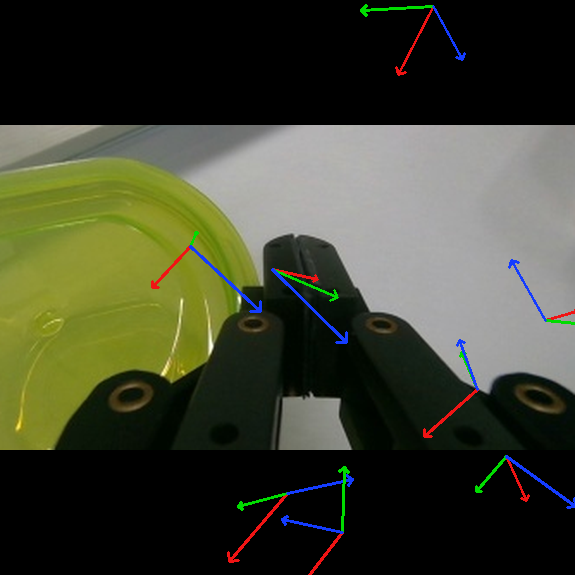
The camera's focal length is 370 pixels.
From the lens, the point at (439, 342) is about sixteen centimetres away.
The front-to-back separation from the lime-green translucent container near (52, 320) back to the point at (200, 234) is three centimetres.
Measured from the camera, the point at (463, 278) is eighteen centimetres away.
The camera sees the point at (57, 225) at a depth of sixteen centimetres.
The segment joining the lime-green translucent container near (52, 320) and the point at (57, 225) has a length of five centimetres.
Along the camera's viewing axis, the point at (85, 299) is fifteen centimetres out.
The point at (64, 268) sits fifteen centimetres from the camera.
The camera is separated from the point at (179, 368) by fourteen centimetres.
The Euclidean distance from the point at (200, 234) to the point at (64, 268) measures six centimetres.
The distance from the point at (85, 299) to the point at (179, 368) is five centimetres.
